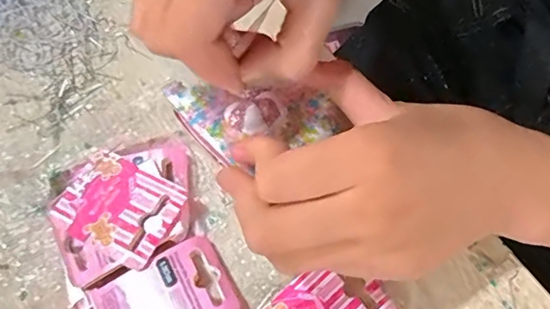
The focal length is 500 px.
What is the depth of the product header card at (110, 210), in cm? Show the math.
Edge pixels: (67, 243), (188, 190)
True size: about 6.7 cm
Size in the image = sqrt((188 - 67)^2 + (243 - 190)^2) = 132 px
Depth = focal length * true size / size in the image = 500 * 6.7 / 132 = 25.4 cm
